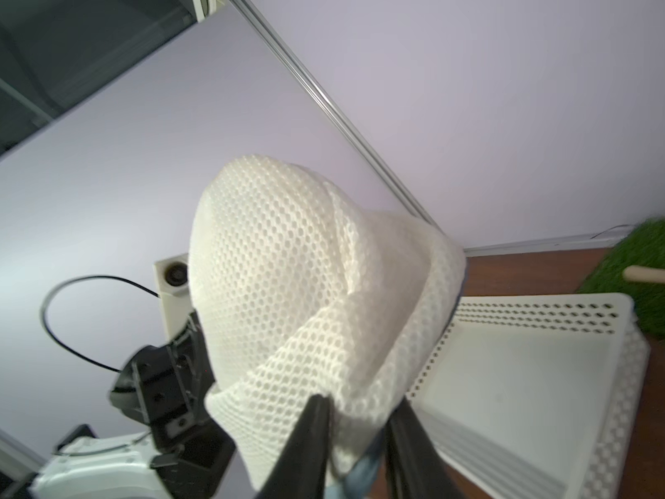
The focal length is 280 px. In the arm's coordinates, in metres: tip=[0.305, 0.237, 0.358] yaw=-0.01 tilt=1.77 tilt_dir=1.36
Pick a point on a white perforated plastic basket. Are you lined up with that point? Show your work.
White perforated plastic basket: pixel (526, 390)
Going straight down, the gripper lands at: (345, 410)
Offset right in the image: about 0.056 m
Offset up in the image: about 0.292 m
Image right, in the arm's axes = (cos(yaw), sin(yaw)) = (cos(-0.01), sin(-0.01)) = (1.000, -0.010)
Image up, in the arm's axes = (-sin(yaw), cos(yaw)) = (0.010, 1.000)
Move = offset right * image right + offset up * image up = 0.056 * (1.000, -0.010) + 0.292 * (0.010, 1.000) = (0.059, 0.291) m
Target = tip + move = (0.305, 0.237) + (0.059, 0.291) = (0.364, 0.528) m
Distance to move = sqrt(0.059^2 + 0.291^2) = 0.297 m
Lined up (within 0.02 m)? 0.297 >= 0.02, so no
